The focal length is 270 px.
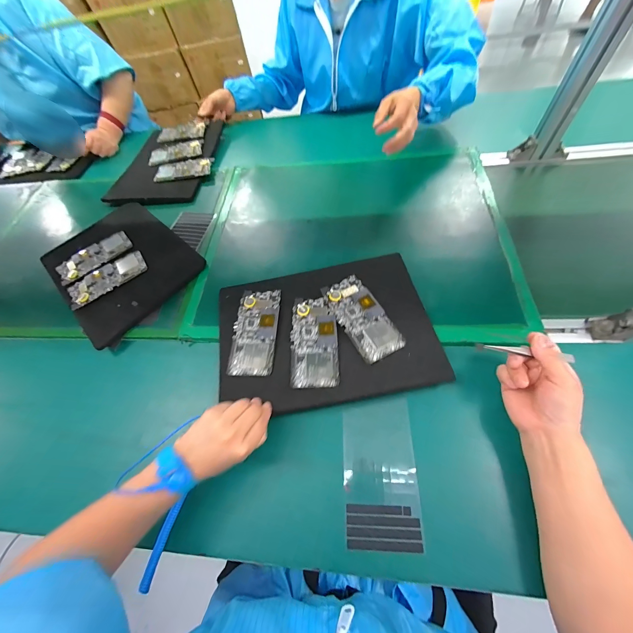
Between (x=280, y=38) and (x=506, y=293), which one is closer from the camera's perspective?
(x=506, y=293)

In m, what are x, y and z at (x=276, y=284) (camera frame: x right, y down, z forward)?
(-0.073, -0.059, 0.501)

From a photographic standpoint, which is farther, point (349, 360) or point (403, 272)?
point (403, 272)

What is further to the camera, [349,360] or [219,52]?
[219,52]

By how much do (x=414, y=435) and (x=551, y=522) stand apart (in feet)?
0.557

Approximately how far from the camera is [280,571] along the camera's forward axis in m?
0.373

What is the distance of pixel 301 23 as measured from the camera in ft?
2.195

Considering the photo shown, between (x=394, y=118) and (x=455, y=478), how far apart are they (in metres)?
0.588

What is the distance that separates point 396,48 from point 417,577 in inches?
39.67

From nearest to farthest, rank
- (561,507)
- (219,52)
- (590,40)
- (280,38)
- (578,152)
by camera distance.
1. (561,507)
2. (590,40)
3. (578,152)
4. (280,38)
5. (219,52)

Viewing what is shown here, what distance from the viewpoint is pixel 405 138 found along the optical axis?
49.2 centimetres

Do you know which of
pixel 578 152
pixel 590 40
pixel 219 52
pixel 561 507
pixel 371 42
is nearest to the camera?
pixel 561 507

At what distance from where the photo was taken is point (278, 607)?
0.758 ft

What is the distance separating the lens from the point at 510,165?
0.616 m

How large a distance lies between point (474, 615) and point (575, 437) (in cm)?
37.2

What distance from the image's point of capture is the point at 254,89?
2.605 feet

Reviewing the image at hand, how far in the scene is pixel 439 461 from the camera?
1.315ft

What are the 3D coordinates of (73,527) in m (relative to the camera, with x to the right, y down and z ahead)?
(-0.243, 0.210, 0.272)

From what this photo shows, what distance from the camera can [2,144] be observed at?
0.879m

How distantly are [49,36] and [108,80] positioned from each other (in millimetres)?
120

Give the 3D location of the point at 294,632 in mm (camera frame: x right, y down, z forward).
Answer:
(-17, 241, 209)

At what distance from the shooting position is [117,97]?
2.569 feet

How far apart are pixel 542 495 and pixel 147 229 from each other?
800 millimetres
